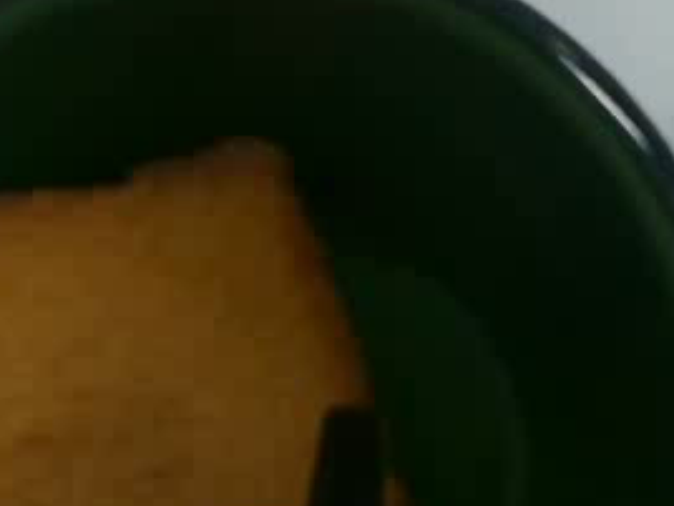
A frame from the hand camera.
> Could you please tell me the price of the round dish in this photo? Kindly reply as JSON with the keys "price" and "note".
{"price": null, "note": "I can't tell the price from the photo."}
> I'd like the distance from the camera to the green bowl at pixel (660, 305). In mm, please.
220
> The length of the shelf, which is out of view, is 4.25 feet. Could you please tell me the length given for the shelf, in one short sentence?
The shelf's given length is 4.25 feet.
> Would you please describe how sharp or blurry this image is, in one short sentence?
The image is quite blurry, with soft edges and little fine detail.
> In the actual world, the surface at (629, 351) is how far from the green bowl at pixel (660, 305)? In mm, please.
12
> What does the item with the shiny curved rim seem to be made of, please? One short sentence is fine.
It seems to be made of glazed ceramic.
